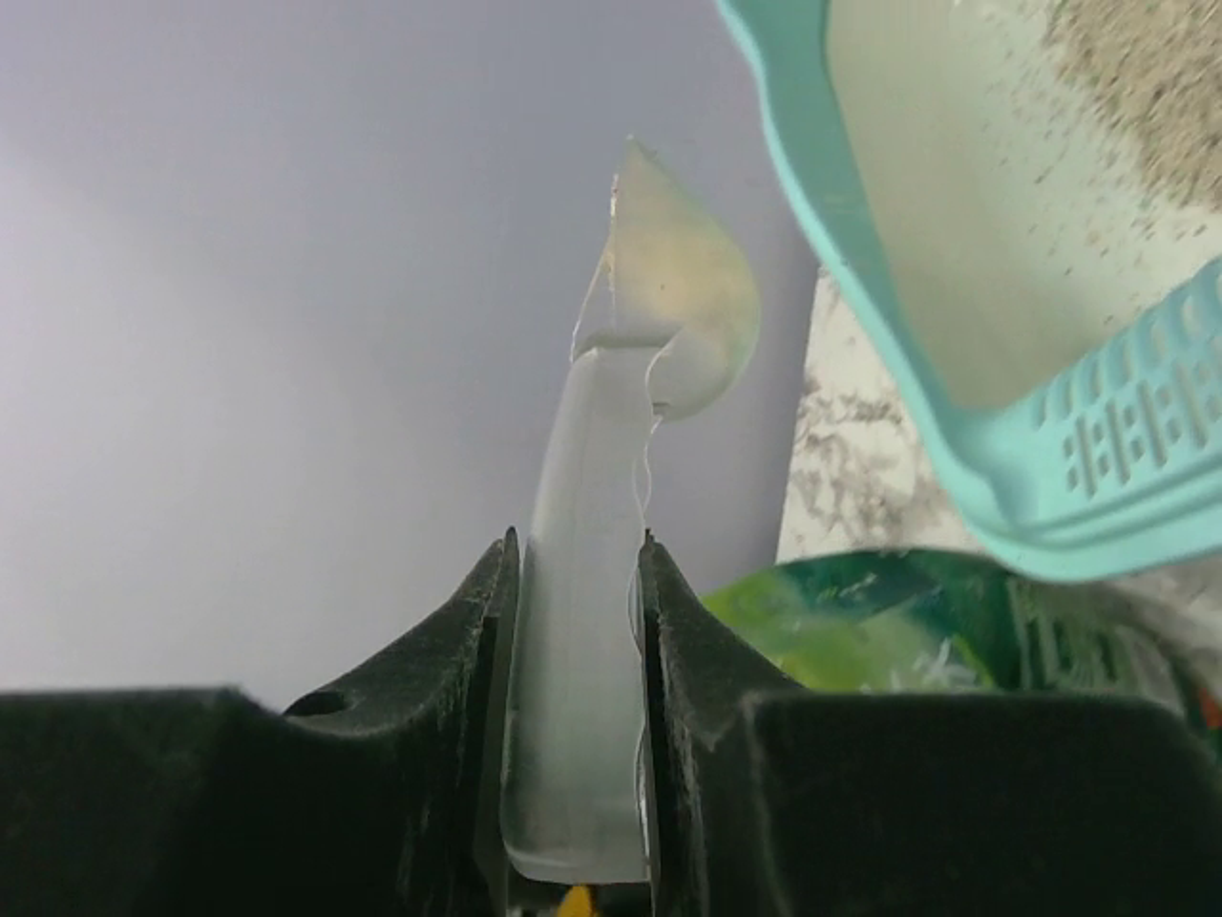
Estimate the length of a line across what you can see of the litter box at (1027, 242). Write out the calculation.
Physical size ≈ 15.8 cm
Edge pixels: (867, 331), (1136, 183)
Size in pixels = sqrt((1136 - 867)^2 + (331 - 183)^2) = 307 px
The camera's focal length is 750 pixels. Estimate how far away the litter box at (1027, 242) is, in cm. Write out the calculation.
Depth = focal length * physical size / size in pixels = 750 * 15.8 / 307 = 38.6 cm
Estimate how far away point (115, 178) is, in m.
0.631
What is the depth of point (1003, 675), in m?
0.310
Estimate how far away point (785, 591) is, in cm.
41.1
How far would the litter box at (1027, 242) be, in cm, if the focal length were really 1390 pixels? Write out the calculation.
Depth = focal length * physical size / size in pixels = 1390 * 15.8 / 307 = 71.5 cm
